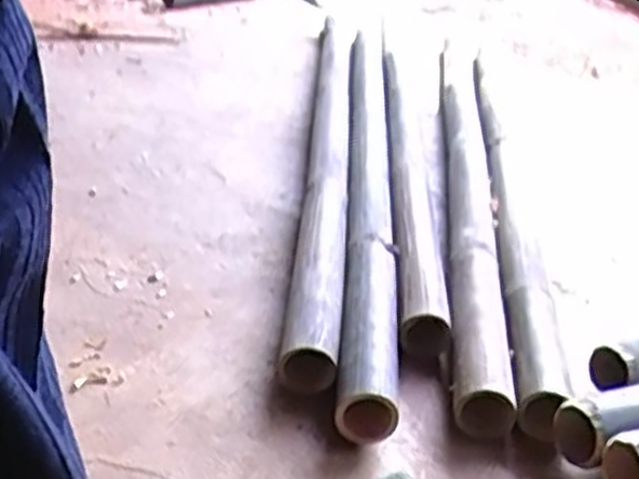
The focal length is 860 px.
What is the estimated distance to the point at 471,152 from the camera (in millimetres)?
1484

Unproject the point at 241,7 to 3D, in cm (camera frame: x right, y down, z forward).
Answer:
(-19.9, -59.2, 218.6)

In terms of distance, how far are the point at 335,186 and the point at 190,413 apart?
48.1cm

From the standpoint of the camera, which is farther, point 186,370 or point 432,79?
point 432,79

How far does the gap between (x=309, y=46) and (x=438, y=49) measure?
334mm

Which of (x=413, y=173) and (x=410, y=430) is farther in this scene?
(x=413, y=173)

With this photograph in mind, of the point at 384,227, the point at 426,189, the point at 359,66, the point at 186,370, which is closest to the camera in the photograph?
the point at 186,370

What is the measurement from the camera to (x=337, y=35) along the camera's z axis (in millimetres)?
2050

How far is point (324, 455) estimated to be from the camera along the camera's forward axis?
80.6cm

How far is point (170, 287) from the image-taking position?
1022 mm

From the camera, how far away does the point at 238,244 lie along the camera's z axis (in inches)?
45.16

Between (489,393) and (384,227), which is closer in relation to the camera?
(489,393)

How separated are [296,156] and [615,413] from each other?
72.9 cm

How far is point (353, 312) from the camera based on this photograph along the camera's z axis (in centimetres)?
92.0

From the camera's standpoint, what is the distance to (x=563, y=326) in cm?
113.9

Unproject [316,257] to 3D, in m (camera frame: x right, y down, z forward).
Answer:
(-0.003, 0.021, 1.002)

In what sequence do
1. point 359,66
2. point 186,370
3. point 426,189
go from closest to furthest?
point 186,370
point 426,189
point 359,66

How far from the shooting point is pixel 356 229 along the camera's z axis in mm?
1107

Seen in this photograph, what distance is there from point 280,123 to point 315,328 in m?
0.721

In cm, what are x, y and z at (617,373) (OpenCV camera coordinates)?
(30.4, 13.7, 87.3)

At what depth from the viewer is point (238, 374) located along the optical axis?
891 millimetres

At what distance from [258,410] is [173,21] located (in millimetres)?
1391

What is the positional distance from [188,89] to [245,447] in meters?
1.077
